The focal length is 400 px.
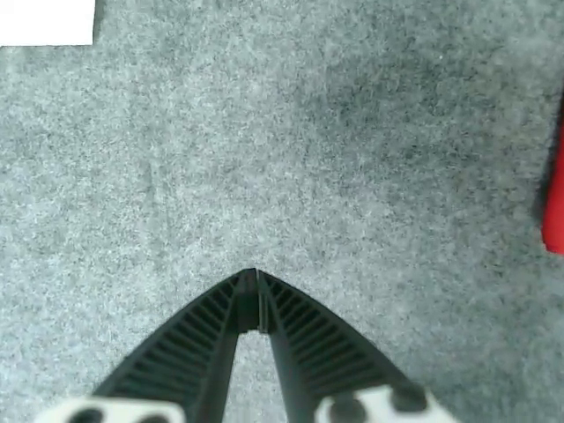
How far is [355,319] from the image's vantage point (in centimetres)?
21.6

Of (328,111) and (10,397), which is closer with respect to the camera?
(328,111)

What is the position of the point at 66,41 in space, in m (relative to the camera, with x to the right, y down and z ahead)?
(-0.103, -0.082, 0.192)

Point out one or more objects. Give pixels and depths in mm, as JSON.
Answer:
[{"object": "red shirt", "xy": [555, 211], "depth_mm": 178}]

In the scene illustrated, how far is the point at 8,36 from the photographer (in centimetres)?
19.0

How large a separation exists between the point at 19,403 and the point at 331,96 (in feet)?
0.830

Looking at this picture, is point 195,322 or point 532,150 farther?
point 532,150

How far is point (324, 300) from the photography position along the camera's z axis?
215mm

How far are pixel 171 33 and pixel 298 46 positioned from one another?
0.062 m

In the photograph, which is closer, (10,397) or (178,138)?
(178,138)

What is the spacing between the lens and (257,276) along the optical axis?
13.0 cm

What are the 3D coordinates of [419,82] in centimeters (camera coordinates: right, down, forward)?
(6.6, -6.2, 19.2)

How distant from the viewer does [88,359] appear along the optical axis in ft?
0.756

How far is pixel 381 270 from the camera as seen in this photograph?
0.692ft

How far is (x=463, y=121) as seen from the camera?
195 millimetres

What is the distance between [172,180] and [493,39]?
170mm

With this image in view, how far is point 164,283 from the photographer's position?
0.219m

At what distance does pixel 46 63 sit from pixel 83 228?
8.5 centimetres
